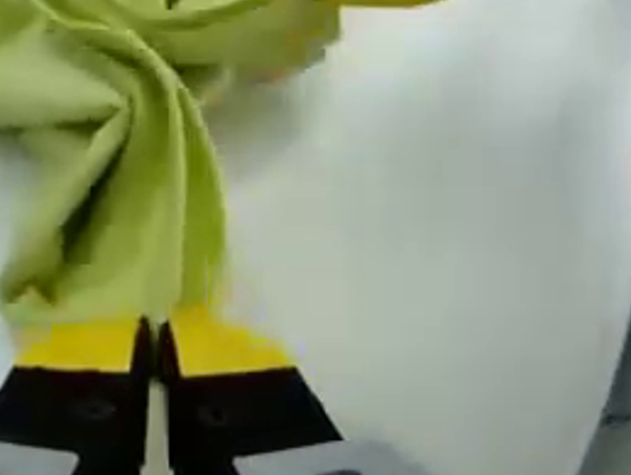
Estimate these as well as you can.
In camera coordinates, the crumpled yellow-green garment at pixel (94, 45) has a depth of 153 mm.
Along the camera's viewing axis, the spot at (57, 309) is 135 mm out.
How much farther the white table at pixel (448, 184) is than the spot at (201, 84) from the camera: 32 mm.
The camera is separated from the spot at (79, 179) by 142 mm.
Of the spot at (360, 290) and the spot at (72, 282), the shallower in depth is the spot at (72, 282).
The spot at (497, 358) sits 181 mm from the camera.
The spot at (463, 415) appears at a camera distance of 166 mm.
